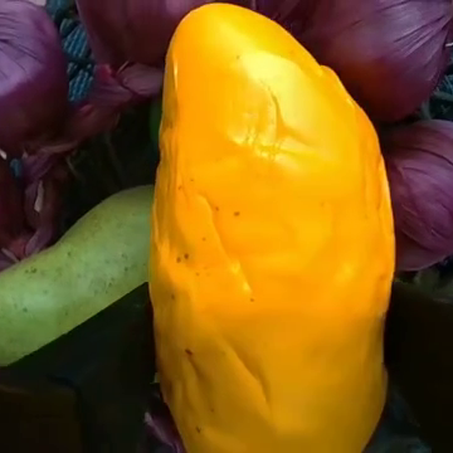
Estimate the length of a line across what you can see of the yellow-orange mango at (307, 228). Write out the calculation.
Physical size ≈ 5.2 cm
Edge pixels: (152, 228), (393, 228)
Apparent size = 393 - 152 = 241 px
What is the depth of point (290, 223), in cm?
7.7
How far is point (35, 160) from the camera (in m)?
0.140
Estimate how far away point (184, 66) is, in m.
0.081
